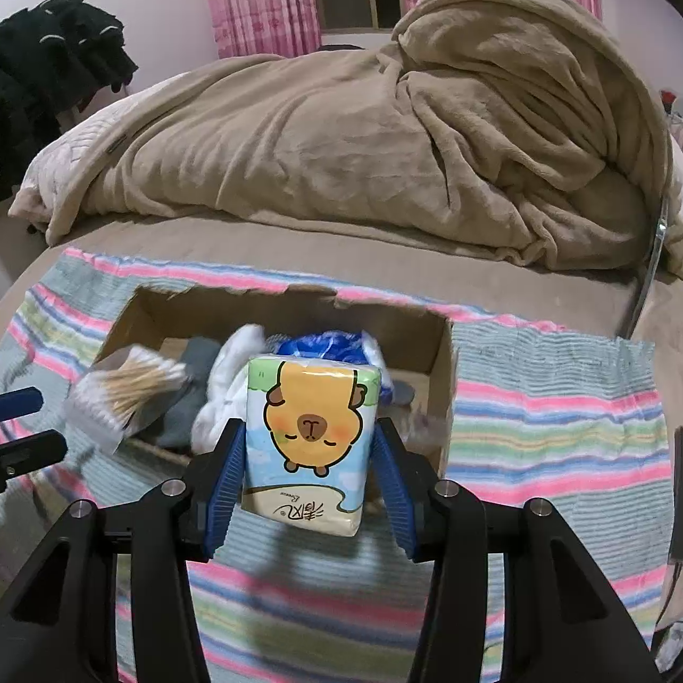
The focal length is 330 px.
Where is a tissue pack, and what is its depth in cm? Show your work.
Position in the image: (311, 444)
Endpoints: (245, 436), (370, 453)
Size in pixels = sqrt((370 - 245)^2 + (453 - 436)^2) = 126 px
Actual size ≈ 4.4 cm
Distance from the camera = focal length * actual size / size in pixels = 330 * 4.4 / 126 = 11.5 cm
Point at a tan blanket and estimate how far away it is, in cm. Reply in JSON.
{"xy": [367, 141], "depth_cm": 34.6}
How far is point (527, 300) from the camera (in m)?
0.328
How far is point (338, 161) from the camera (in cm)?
36.6
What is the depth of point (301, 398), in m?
0.107
